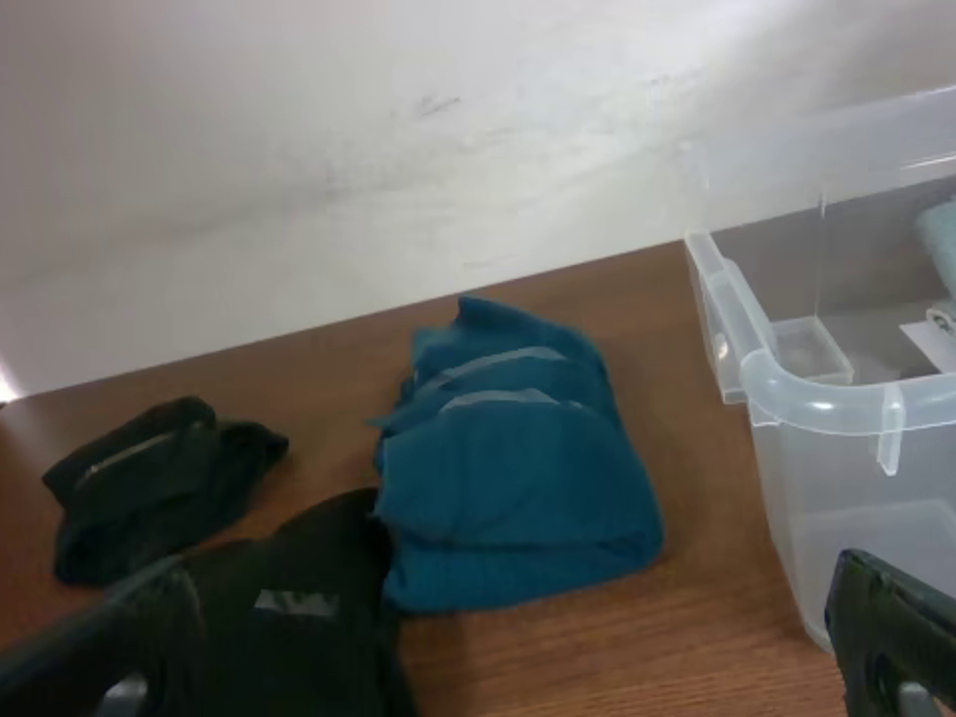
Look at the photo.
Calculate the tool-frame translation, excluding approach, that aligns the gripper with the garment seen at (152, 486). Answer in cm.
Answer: 22.4 left; 16.9 down
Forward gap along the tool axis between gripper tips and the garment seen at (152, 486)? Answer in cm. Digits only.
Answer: 24.5
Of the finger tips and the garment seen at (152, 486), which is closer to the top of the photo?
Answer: the garment seen at (152, 486)
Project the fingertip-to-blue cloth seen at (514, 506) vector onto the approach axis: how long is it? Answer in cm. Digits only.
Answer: 15.0
